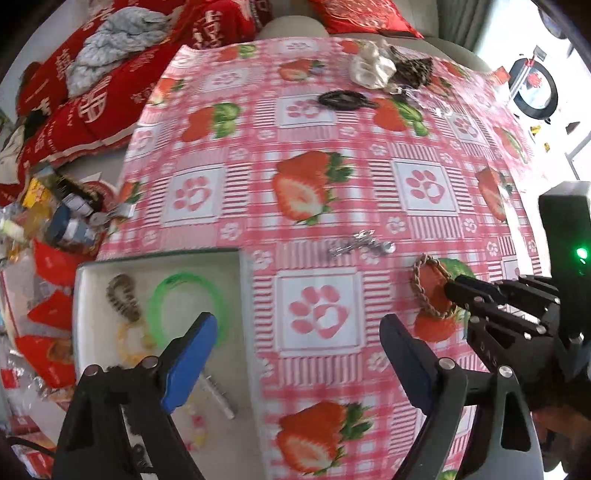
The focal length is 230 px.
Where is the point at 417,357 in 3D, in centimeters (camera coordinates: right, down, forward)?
(4.8, 4.5, 7.2)

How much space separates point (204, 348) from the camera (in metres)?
0.095

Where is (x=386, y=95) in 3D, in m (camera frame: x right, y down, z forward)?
(0.132, -0.214, 0.271)

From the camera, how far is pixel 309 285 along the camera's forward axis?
187mm

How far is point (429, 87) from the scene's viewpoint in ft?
0.934

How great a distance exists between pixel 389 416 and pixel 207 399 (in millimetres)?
159

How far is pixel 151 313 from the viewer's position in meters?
0.170

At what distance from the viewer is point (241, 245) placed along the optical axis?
0.665 ft

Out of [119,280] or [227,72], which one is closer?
[119,280]

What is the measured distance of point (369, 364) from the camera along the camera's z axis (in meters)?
0.161

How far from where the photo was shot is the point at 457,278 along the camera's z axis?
0.167m

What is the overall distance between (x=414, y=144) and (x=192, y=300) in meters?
0.292

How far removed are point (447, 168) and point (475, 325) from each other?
19.6 cm

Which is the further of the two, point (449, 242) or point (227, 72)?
point (227, 72)

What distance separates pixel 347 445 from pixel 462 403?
6.15 inches

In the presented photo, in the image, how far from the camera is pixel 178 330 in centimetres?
17.0
